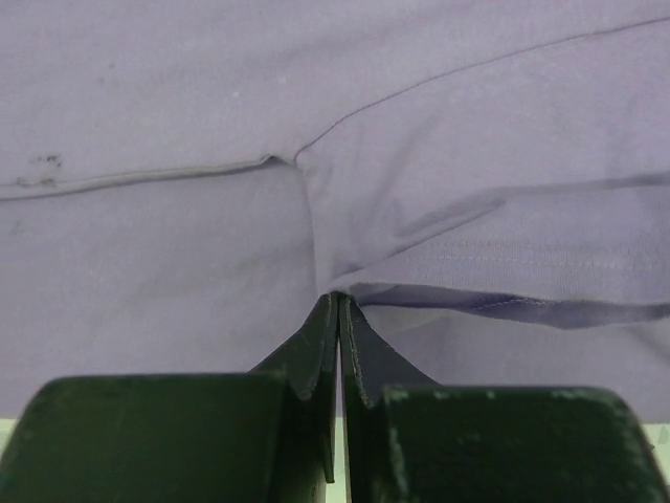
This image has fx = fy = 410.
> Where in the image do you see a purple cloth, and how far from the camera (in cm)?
column 158, row 263, 18.3 centimeters
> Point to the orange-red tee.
I don't see any orange-red tee in this image.
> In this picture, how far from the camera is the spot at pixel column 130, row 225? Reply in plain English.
Roughly 18.2 centimeters from the viewpoint.
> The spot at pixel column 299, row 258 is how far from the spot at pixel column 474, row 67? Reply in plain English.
Looks like 10.5 centimeters.
